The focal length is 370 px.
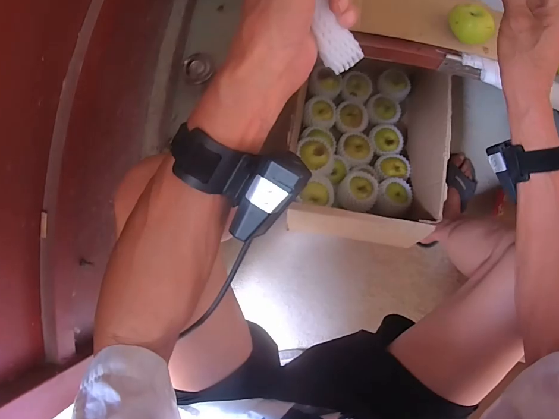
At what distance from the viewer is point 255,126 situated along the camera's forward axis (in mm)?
248

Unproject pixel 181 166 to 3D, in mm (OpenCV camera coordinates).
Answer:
(-67, -30, 242)

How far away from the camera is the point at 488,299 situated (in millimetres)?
361

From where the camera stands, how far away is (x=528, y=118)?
0.26 metres

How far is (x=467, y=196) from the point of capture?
0.76 meters

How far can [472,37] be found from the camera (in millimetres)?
393

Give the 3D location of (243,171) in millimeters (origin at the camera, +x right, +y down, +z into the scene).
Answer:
(-25, -26, 253)

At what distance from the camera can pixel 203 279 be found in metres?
0.29

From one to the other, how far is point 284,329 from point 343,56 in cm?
64.5

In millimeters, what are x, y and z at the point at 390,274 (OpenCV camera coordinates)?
(255, 151, 806)

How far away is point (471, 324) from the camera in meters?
0.36

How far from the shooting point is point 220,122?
232 millimetres

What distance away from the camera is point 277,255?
2.653 feet

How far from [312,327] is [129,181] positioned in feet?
1.93
